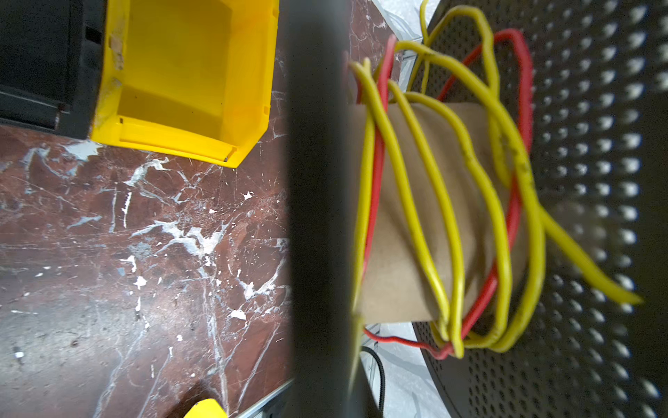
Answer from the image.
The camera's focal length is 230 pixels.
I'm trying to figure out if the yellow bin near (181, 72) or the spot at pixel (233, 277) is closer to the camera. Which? the yellow bin near (181, 72)
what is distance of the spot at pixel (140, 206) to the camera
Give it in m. 0.231 m
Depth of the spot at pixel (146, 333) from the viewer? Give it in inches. 9.8 in
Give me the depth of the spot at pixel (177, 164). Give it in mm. 251 mm
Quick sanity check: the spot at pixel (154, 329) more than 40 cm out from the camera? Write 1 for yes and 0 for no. 0
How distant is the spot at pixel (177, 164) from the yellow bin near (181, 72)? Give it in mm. 88 mm
